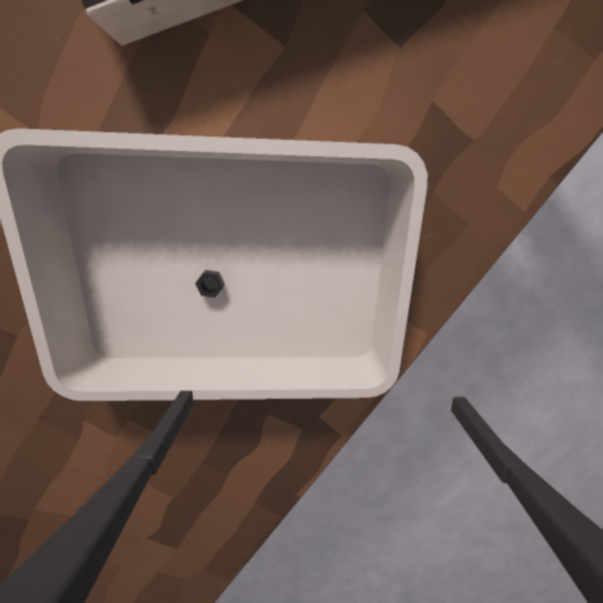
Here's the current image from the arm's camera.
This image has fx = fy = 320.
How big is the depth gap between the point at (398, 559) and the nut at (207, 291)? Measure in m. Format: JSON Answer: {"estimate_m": 1.034}
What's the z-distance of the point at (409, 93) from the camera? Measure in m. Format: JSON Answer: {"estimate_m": 0.192}
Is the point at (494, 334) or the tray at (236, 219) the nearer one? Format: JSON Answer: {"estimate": "tray at (236, 219)"}
